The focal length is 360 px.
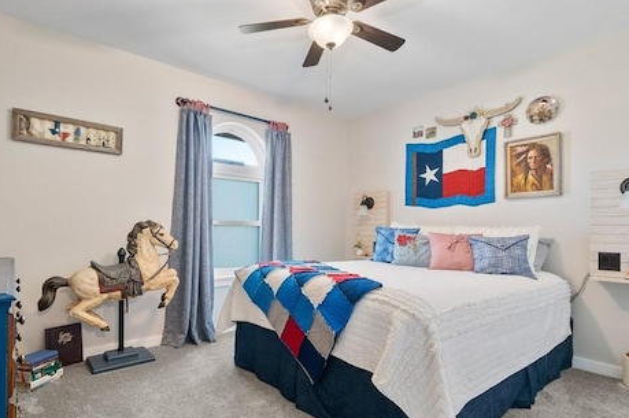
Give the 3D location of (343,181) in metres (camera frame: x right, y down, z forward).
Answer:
(0.36, -0.34, 4.83)

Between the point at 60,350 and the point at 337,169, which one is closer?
the point at 60,350

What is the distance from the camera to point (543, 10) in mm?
2603

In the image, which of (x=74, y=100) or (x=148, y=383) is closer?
(x=148, y=383)

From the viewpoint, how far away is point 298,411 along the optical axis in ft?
6.53

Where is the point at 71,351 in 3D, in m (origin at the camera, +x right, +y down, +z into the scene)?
(-1.87, 1.10, 2.52)

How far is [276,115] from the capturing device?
410 centimetres

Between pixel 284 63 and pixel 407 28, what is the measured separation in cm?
109

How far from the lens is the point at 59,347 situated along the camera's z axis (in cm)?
246

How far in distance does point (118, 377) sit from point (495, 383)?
2.40 metres

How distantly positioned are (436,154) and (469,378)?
2692 millimetres

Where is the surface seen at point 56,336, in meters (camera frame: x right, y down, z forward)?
(-1.94, 0.96, 2.46)

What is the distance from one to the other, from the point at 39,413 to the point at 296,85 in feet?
11.1

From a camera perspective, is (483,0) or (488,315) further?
(483,0)

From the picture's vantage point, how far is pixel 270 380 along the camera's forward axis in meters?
2.31

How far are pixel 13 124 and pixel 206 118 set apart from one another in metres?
1.50

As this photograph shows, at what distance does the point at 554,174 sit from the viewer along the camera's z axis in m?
3.12

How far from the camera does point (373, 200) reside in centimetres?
440

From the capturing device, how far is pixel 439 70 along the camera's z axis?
3482mm

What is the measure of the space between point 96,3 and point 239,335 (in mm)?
2531

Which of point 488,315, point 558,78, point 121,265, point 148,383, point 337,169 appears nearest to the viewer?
point 488,315

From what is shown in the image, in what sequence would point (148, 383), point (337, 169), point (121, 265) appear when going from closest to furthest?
point (148, 383) → point (121, 265) → point (337, 169)

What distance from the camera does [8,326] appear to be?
0.83 metres
